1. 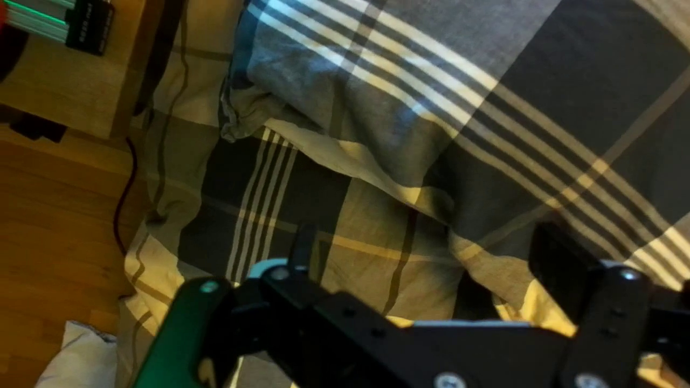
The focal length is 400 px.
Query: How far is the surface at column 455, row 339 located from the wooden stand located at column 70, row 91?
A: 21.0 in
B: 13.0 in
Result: B
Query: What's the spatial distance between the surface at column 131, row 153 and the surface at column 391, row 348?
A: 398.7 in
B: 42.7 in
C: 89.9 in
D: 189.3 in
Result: B
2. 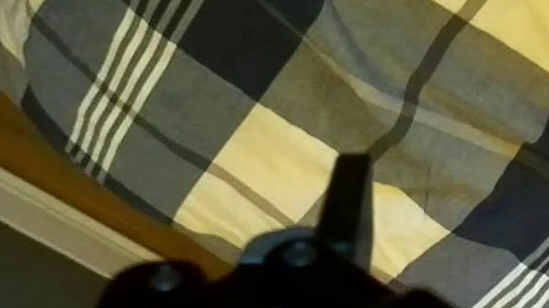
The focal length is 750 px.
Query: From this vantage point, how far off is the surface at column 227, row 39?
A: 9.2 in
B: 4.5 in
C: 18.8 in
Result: C
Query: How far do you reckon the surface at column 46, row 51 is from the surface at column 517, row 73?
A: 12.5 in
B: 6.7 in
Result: A
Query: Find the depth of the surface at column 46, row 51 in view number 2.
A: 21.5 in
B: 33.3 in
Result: A
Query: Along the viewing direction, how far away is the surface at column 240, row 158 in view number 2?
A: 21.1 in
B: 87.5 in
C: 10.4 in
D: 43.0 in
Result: A
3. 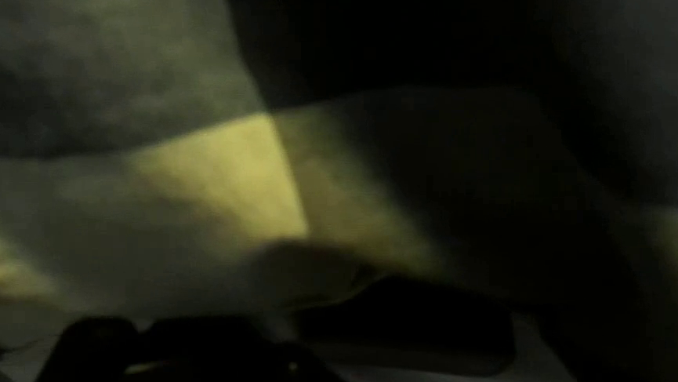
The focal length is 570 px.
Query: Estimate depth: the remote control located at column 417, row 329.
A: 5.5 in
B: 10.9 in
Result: A
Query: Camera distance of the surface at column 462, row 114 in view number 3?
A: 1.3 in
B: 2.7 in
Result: B
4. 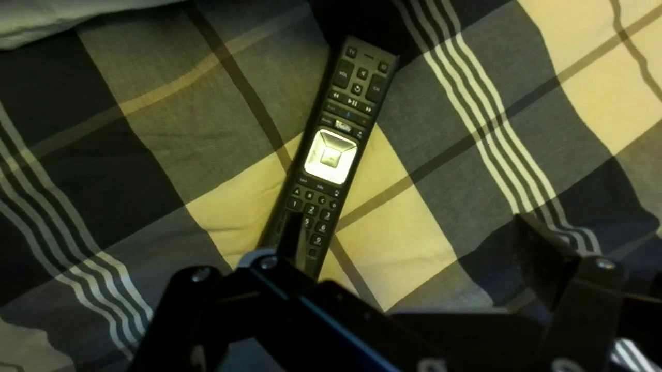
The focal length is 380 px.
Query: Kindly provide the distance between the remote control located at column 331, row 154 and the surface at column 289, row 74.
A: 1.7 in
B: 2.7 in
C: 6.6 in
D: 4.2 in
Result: B
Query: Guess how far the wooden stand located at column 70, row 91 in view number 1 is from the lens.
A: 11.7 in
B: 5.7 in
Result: A
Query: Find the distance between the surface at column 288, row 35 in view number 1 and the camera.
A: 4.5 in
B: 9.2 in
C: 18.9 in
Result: B
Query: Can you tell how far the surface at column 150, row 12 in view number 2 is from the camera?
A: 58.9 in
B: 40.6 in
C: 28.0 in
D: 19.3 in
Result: D
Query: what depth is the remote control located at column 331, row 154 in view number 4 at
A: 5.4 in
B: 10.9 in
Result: B
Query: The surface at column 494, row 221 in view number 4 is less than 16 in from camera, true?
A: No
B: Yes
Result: B
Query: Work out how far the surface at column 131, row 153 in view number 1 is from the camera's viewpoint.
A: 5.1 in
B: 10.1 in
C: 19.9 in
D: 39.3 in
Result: D
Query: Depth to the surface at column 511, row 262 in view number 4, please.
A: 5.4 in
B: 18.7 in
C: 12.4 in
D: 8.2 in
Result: C
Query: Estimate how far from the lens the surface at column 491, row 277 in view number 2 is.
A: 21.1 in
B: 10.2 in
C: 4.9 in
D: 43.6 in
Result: A
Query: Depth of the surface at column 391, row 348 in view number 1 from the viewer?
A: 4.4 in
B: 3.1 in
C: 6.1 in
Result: B
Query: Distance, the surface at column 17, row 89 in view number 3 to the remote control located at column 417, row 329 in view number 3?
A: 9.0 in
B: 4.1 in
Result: B
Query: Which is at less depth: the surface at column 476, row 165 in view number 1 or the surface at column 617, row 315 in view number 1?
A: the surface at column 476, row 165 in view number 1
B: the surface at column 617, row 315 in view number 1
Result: B
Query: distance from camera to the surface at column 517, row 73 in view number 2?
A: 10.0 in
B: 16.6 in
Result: B
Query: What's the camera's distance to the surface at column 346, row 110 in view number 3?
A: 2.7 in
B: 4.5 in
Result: A
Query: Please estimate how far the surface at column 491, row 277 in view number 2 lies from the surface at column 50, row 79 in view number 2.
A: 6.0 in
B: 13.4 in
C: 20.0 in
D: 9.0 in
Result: B
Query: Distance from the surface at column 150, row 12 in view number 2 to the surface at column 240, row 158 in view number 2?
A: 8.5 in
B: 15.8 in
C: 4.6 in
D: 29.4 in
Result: C
